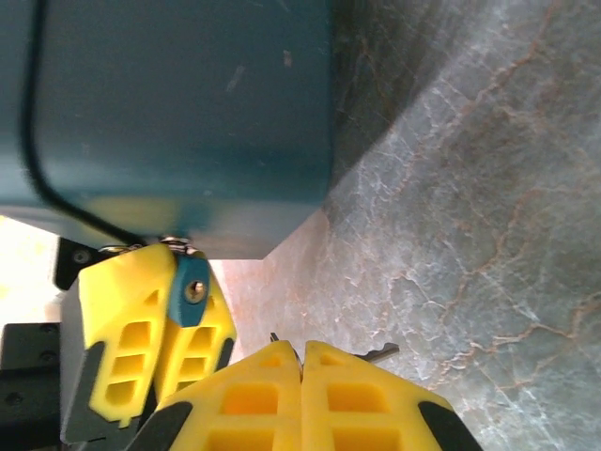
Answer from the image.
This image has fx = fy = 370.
### How far is the key at pixel x=381, y=351 away from the blue padlock at pixel x=193, y=289 (m)? Number only.
0.088

### Using depth, how far is point x=346, y=244 from point x=384, y=381 (m)? Number only.
0.114

### Distance, point x=487, y=123 to point x=355, y=182 (m)? Number only.
0.074

### What depth would a depth sensor at the camera report for point x=444, y=337 (m)? Number only.
0.124

